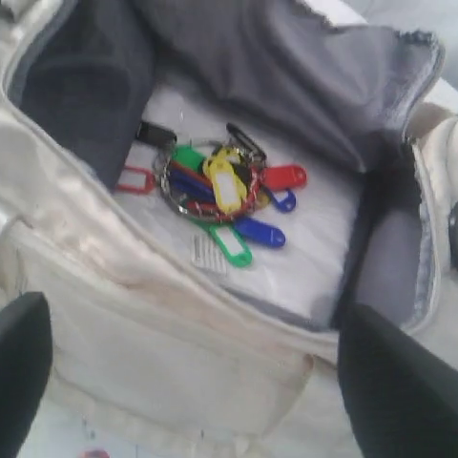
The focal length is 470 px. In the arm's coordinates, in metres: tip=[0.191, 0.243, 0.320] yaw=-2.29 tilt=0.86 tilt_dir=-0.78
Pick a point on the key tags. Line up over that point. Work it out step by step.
Key tags: pixel (224, 191)
Where the gripper would land: (160, 425)
Offset right in the image: about 0.043 m
Offset up in the image: about 0.175 m
Image right, in the arm's axes = (cos(yaw), sin(yaw)) = (cos(-2.29), sin(-2.29)) = (-0.659, -0.752)
Image up, in the arm's axes = (-sin(yaw), cos(yaw)) = (0.752, -0.659)
Move = offset right * image right + offset up * image up = 0.043 * (-0.659, -0.752) + 0.175 * (0.752, -0.659) = (0.103, -0.148) m
Goal = tip + move = (0.191, 0.243) + (0.103, -0.148) = (0.294, 0.095) m
Distance to move = sqrt(0.103^2 + (-0.148)^2) = 0.180 m
Lined up to begin with (within 0.02 m)? 0.180 >= 0.02, so no
